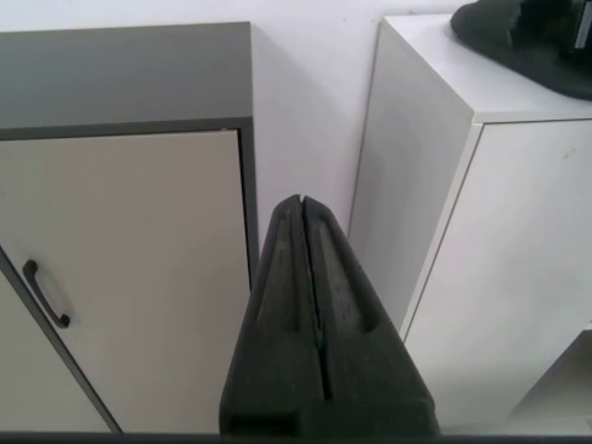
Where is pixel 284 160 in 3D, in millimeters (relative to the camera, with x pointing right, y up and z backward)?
(-22, 107, -713)

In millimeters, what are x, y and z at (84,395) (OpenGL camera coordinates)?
(-337, -277, -613)

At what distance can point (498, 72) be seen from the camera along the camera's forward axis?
0.44m

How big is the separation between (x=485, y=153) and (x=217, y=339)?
38.9 cm

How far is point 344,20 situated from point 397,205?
279 millimetres

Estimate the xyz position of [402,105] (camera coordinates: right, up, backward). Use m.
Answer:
(0.133, 0.146, -0.517)

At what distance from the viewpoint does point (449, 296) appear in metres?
0.52

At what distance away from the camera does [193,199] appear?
0.41m

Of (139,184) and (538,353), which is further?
(538,353)

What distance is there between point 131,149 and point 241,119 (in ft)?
0.35

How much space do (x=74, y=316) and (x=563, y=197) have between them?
1.895 ft

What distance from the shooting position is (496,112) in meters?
0.37

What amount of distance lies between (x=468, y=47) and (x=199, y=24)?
360 millimetres

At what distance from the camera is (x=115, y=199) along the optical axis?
15.52 inches

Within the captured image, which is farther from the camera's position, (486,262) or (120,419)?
(120,419)

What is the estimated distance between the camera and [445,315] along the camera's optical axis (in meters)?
0.54

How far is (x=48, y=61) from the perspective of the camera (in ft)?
1.60

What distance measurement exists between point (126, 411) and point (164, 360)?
0.17 m

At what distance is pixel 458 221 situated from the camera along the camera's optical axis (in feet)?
1.45

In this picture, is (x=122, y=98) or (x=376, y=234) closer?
(x=122, y=98)

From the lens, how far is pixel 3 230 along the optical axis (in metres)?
0.40
